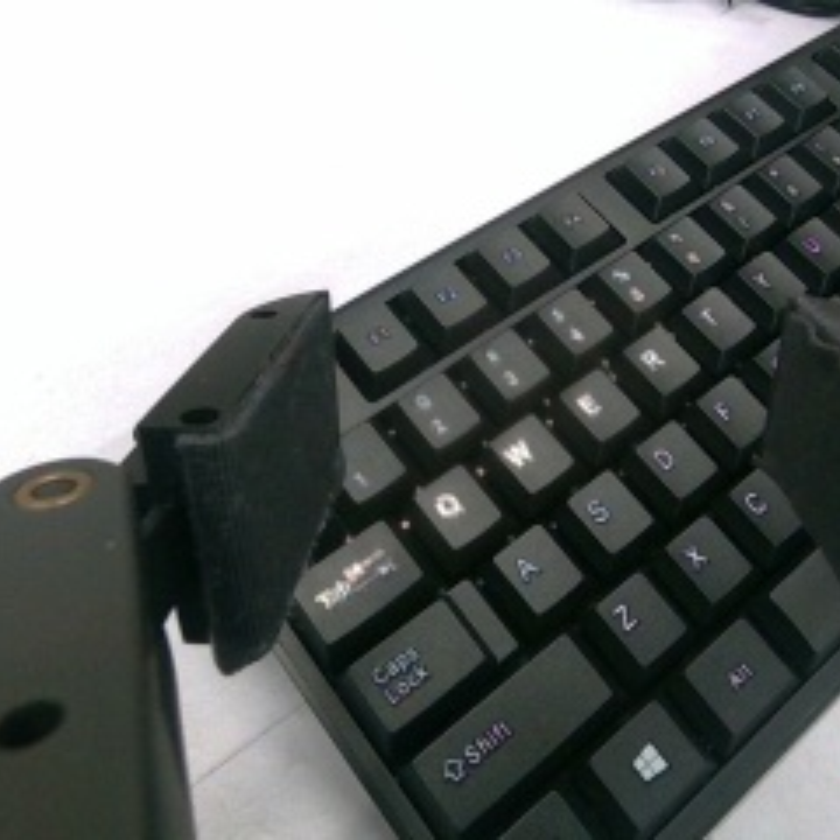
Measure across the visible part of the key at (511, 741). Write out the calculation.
Actual size ~ 1.5 cm
Edge pixels: (480, 705), (537, 772)
Size in the image = sqrt((537 - 480)**2 + (772 - 705)**2) = 88 px
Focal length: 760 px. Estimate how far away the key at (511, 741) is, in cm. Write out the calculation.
Depth = focal length * actual size / size in the image = 760 * 1.5 / 88 = 13.0 cm
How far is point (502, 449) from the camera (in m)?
0.154
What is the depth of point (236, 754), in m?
0.143
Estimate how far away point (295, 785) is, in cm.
14.1
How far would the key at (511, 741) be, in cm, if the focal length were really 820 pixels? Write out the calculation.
Depth = focal length * actual size / size in the image = 820 * 1.5 / 88 = 14.0 cm
